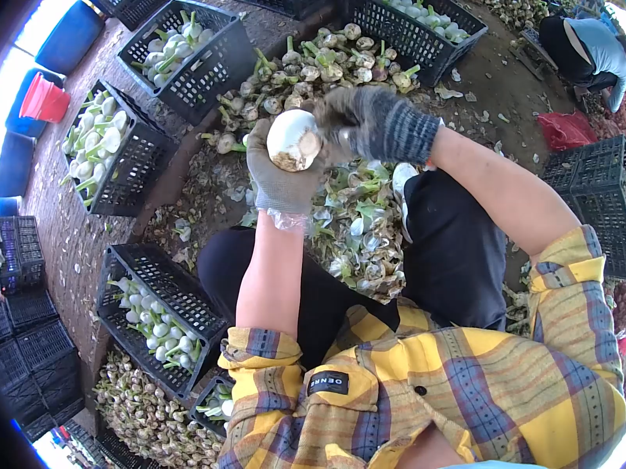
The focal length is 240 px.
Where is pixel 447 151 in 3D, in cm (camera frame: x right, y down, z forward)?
(12.3, -7.7, 18.9)

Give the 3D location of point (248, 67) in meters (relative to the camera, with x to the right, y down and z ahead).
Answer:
(-0.220, -0.532, 0.618)

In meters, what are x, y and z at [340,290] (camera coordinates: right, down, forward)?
(0.048, 0.100, 0.420)

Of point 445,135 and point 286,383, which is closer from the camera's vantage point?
point 445,135

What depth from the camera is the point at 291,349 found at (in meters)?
0.269

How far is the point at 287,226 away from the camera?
27.6cm

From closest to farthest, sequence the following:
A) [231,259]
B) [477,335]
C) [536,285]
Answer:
[536,285], [477,335], [231,259]

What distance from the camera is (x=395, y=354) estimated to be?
242 mm

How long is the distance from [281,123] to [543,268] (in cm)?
31.4

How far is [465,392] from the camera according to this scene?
0.481ft

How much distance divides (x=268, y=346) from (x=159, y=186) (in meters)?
0.714

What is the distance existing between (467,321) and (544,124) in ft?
3.297

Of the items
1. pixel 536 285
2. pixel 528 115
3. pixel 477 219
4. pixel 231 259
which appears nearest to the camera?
pixel 536 285

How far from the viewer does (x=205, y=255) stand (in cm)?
32.0

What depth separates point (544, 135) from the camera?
0.636m

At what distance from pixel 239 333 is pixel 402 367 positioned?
0.189m

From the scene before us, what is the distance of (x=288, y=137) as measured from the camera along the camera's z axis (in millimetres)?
241

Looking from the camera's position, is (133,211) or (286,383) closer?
(286,383)

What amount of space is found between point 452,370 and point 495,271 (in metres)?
0.169

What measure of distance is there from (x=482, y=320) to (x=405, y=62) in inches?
32.53

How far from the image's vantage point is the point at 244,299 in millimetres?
285

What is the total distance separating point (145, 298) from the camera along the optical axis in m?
0.638

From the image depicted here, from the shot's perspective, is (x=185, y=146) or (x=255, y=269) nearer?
(x=255, y=269)
